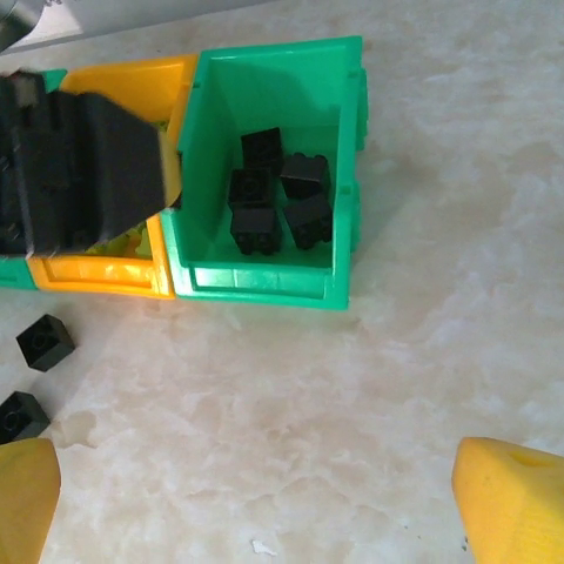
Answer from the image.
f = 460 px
In my own camera frame, to point at the yellow container at (153, 87) I have to go up.
Lining up the fingers on the green container at (304, 88) means moving them 3.9 centimeters right and 5.6 centimeters up.
The approach depth from the fingertips to the green container at (304, 88) is about 31.3 centimeters.
Measured against the claw, the yellow container at (153, 87) lies left.
Measured from the camera, the yellow container at (153, 87) is 37.3 centimeters away.
